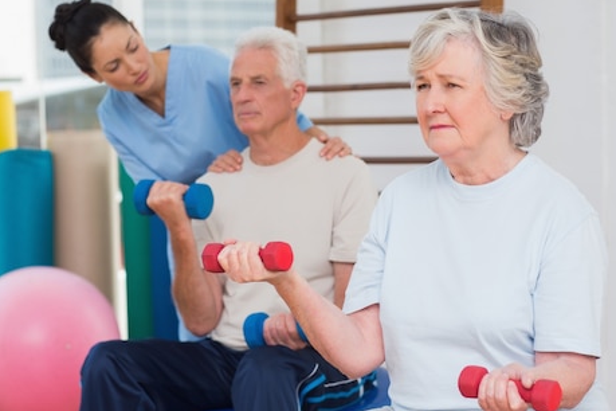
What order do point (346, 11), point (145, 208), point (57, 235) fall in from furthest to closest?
point (57, 235), point (346, 11), point (145, 208)

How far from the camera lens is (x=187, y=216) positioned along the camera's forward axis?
13.2ft

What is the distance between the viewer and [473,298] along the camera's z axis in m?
2.74

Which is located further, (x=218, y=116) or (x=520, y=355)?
(x=218, y=116)

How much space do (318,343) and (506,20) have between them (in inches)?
21.7

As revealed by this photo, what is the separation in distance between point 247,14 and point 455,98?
4.30m

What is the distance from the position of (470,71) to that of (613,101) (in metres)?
2.40

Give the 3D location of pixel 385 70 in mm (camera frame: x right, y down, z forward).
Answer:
(233, -403, 5781)

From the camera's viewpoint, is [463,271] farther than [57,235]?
No

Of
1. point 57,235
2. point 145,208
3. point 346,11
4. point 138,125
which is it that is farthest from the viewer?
point 57,235

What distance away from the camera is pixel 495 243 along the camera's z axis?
2.78 m

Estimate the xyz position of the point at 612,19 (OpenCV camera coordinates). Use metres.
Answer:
(0.81, -0.49, 5.11)

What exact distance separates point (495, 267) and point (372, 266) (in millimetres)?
279

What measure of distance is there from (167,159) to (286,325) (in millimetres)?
1090

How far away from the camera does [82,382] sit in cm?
379

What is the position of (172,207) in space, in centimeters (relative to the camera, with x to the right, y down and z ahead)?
(-28, 0, 397)

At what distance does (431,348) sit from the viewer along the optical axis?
279 cm

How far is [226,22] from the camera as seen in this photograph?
23.4 ft

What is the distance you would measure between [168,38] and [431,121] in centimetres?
452

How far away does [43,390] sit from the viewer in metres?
5.89

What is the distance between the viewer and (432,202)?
115 inches

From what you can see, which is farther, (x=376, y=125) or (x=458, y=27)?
(x=376, y=125)

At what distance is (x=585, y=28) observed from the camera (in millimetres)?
5153
